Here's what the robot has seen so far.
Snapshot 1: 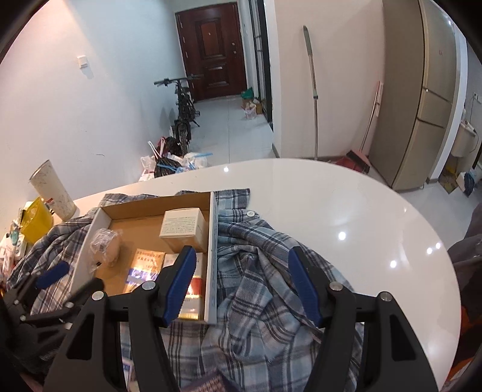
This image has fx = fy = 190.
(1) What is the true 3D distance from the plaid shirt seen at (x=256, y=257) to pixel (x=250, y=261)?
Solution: That's roughly 1.3 cm.
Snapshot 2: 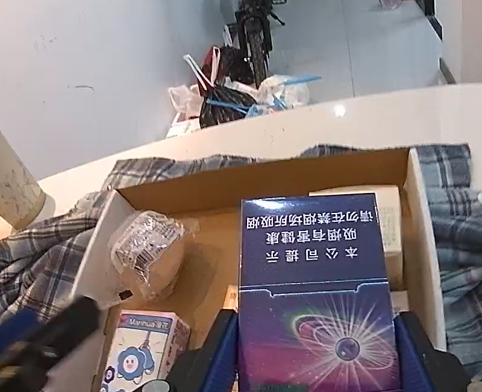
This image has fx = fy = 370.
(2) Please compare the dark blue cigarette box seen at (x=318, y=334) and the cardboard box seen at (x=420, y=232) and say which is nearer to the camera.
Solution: I'd say the dark blue cigarette box.
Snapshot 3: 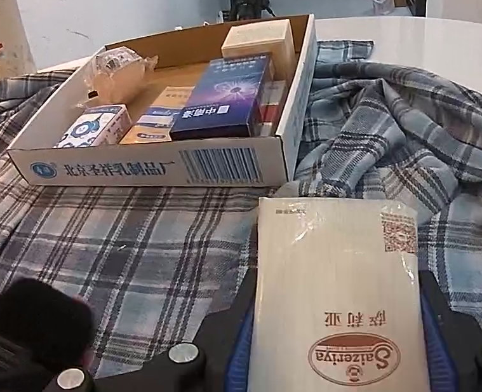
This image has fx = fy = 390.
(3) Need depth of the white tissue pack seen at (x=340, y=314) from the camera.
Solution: Looks like 9.6 cm.
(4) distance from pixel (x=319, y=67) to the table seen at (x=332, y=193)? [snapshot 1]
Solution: Around 118.7 cm.
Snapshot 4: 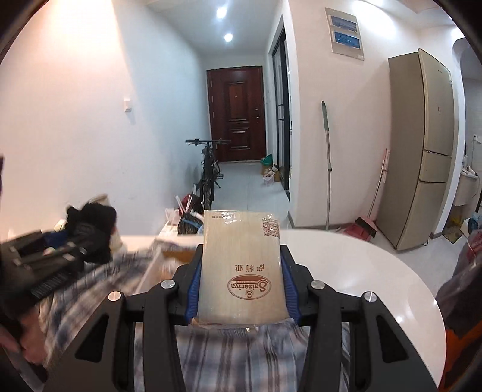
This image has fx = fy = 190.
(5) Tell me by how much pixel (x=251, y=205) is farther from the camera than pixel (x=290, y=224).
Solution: That's about 43.1 cm.
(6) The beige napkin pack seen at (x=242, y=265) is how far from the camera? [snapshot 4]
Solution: The depth is 9.9 cm.
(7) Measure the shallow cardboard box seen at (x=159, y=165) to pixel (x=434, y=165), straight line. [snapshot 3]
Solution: Best guess: 16.9 cm.
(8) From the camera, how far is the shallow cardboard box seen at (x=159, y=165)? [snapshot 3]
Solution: Maybe 25.0 cm.
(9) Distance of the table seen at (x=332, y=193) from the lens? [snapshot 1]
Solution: Depth: 31.9 cm.
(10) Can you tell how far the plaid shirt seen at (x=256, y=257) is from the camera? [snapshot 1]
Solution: It's 22.4 cm away.
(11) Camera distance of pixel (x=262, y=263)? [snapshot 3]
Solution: 11.2 cm.
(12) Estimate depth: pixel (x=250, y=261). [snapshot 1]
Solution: It's 21.4 cm away.
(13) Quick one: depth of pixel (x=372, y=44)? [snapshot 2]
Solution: Somewhere near 189.4 cm.
